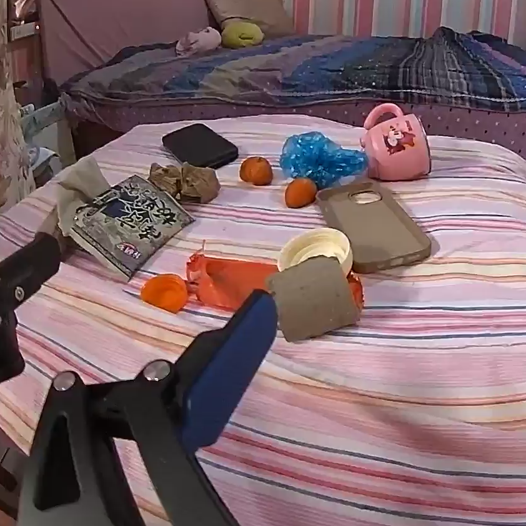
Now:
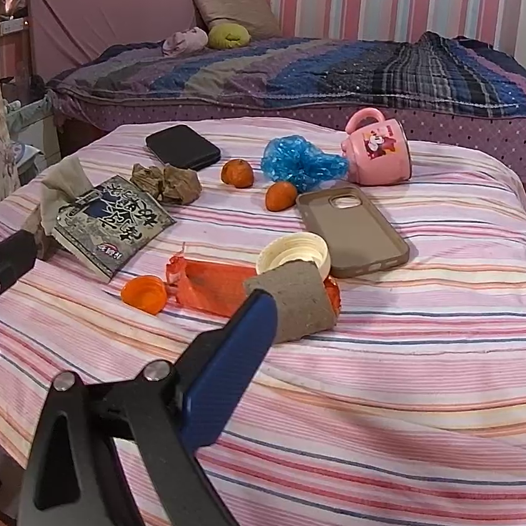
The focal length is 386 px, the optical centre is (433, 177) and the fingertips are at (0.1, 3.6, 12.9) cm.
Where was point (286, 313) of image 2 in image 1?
[310, 309]
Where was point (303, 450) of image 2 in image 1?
[326, 445]
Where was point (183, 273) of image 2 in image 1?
[204, 271]
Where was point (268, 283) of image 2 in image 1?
[290, 279]
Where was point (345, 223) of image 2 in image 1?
[365, 219]
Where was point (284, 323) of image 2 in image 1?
[307, 319]
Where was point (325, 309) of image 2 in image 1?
[348, 304]
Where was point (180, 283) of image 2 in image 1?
[200, 281]
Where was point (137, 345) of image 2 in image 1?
[158, 344]
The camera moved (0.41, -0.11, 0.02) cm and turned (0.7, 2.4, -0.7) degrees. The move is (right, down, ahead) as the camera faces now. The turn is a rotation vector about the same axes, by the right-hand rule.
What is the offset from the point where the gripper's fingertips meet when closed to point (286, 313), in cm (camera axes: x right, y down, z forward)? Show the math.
In image 1: (310, 309)
Lens distortion: too large to triangulate
Depth by eye: about 22.7 cm
Right of the camera: about -9.6 cm
Down from the camera: about 8.9 cm
From the fingertips = (right, down, depth) - fingertips = (-9.6, 8.9, 22.7) - (0.1, 3.6, 12.9) = (-9.7, 5.3, 9.8) cm
Is that point where the fingertips would close? no
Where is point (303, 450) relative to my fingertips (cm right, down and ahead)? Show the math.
In image 1: (326, 445)
Lens distortion: too large to triangulate
Depth by eye: about 15.9 cm
Right of the camera: about -6.9 cm
Down from the camera: about 14.6 cm
From the fingertips = (right, down, depth) - fingertips = (-6.9, 14.6, 15.9) - (0.1, 3.6, 12.9) = (-7.0, 11.0, 3.0) cm
Is that point where the fingertips would close? no
